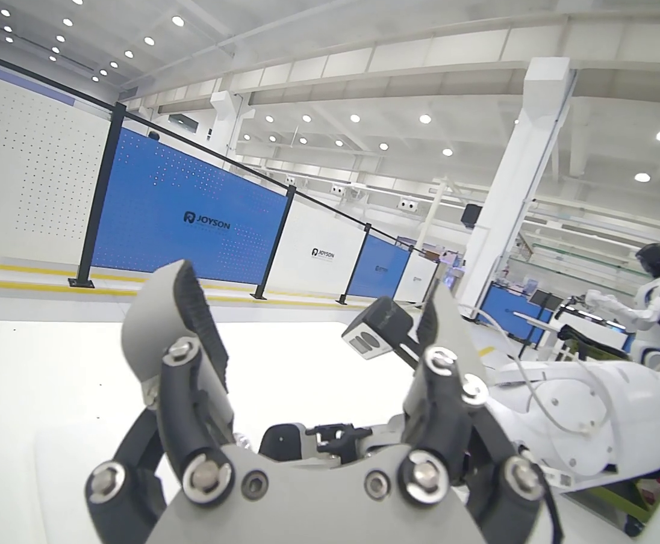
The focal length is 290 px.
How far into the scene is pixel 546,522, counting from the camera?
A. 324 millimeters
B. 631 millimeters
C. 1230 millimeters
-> C. 1230 millimeters
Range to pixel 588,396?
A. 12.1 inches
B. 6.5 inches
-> A. 12.1 inches
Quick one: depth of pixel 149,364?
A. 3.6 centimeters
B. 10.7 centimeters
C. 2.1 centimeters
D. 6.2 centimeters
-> B. 10.7 centimeters
